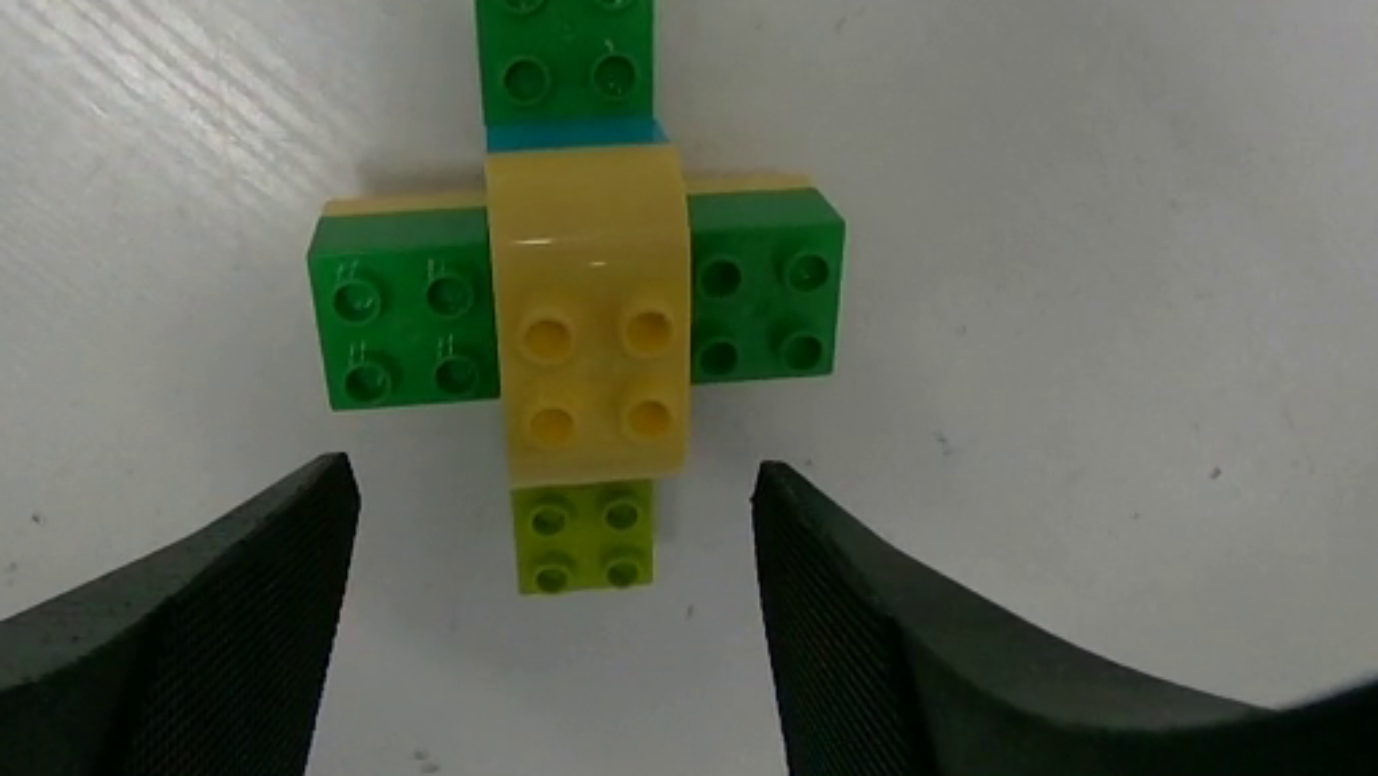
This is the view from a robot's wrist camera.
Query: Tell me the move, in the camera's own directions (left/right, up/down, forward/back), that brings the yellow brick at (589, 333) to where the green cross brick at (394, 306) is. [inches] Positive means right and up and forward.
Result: -1.4, 0.2, 0.5
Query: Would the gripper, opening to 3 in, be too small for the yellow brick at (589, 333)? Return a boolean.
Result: False
